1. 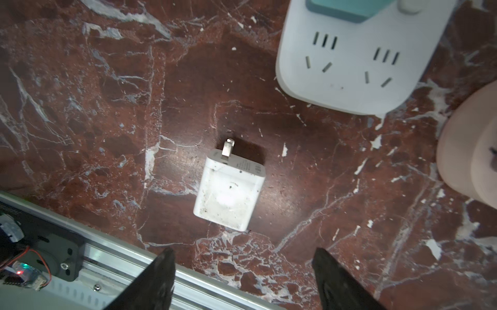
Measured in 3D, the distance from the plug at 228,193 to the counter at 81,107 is 17.2 centimeters.
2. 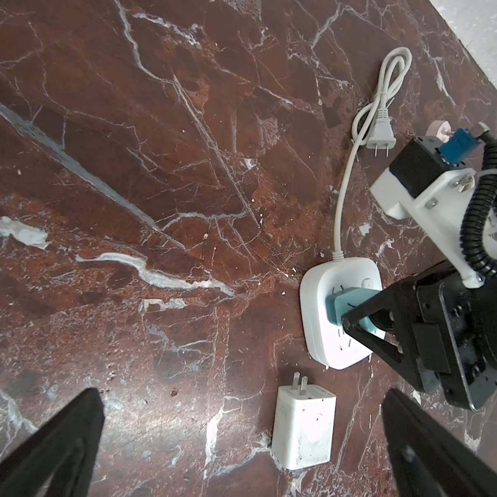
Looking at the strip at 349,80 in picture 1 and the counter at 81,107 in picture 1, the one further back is the counter.
